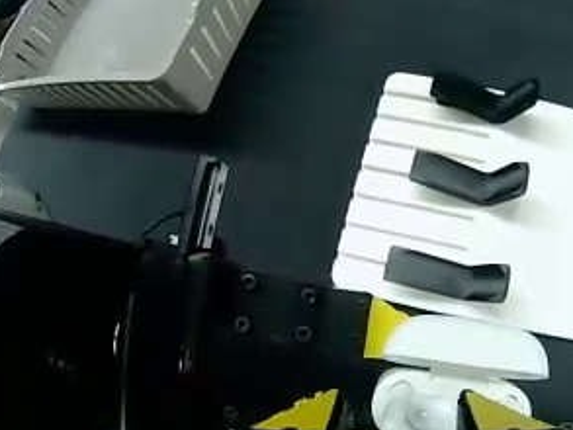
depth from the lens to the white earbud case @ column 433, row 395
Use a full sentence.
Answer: From the lens, the white earbud case @ column 433, row 395 is about 107 mm away.
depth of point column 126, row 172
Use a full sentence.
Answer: From the lens, point column 126, row 172 is about 356 mm away.
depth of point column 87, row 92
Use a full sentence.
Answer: From the lens, point column 87, row 92 is about 336 mm away.
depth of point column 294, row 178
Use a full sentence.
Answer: From the lens, point column 294, row 178 is about 295 mm away.
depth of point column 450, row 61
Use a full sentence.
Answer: From the lens, point column 450, row 61 is about 281 mm away.
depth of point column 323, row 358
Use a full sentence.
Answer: From the lens, point column 323, row 358 is about 123 mm away.
